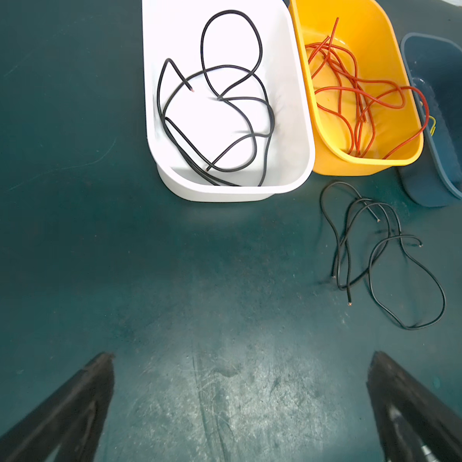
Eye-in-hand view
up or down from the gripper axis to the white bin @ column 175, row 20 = up
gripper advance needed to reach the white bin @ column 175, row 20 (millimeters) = 317
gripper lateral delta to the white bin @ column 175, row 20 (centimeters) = 7.1 left
